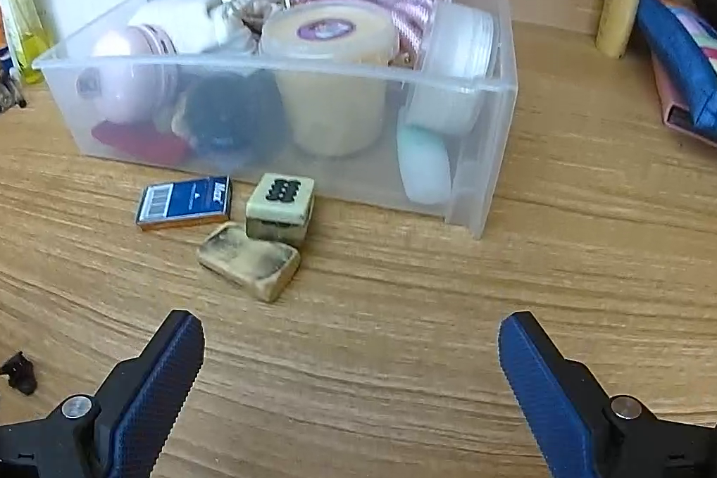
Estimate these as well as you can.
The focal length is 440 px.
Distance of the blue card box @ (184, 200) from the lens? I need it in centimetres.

20.8 cm

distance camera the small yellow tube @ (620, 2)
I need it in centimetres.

28.9 cm

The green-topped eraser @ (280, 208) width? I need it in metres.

0.028 m

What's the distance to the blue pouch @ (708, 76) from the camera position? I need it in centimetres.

19.8 cm

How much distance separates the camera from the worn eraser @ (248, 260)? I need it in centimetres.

17.5 cm

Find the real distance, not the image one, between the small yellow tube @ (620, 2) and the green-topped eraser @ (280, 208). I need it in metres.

0.333 m

